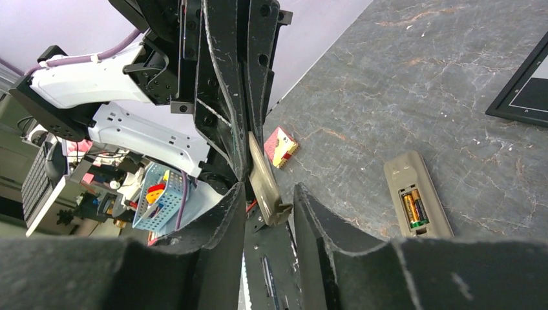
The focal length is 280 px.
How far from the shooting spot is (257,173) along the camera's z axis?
15.8cm

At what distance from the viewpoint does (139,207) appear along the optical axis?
0.939 meters

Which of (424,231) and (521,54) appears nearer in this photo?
(424,231)

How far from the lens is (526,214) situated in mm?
258

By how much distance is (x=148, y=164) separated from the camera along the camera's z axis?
1310 mm

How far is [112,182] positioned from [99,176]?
0.084 m

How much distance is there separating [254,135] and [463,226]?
0.258 m

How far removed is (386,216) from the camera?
0.361 meters

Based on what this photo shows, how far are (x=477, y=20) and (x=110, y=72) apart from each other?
1.654 ft

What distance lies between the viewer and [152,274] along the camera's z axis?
38mm

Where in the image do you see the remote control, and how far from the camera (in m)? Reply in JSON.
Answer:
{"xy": [413, 171], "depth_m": 0.341}

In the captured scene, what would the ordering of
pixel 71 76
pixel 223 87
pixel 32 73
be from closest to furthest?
pixel 223 87 → pixel 71 76 → pixel 32 73

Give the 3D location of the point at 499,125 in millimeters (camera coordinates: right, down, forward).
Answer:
(256, -34, 312)

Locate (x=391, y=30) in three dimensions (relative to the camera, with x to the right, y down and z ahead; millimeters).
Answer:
(231, -242, 536)

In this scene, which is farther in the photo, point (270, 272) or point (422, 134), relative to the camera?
point (270, 272)

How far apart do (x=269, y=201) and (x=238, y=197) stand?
0.031m

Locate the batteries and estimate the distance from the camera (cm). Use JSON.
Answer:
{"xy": [413, 208], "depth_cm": 32.1}

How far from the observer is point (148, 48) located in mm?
317

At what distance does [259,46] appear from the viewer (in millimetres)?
185
